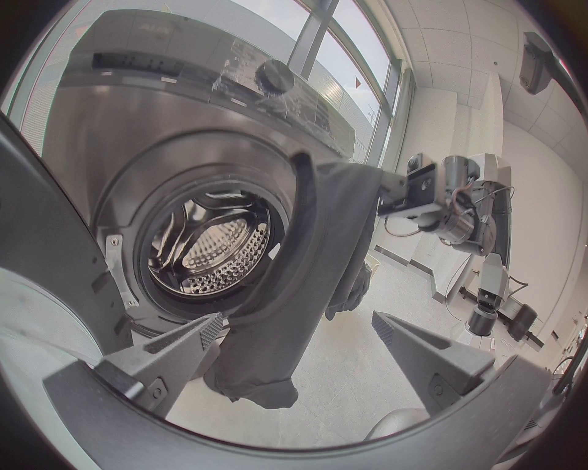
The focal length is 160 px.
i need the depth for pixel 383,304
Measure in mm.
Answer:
About 1063 millimetres.
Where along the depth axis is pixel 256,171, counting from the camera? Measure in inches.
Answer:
It's roughly 10.0 inches from the lens.
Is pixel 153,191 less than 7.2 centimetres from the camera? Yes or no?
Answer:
no
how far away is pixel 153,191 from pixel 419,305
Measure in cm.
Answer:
The distance is about 180.0 centimetres.
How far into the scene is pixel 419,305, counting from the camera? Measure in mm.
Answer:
It's about 1146 millimetres away.
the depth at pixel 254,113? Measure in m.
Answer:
0.192 metres or so.
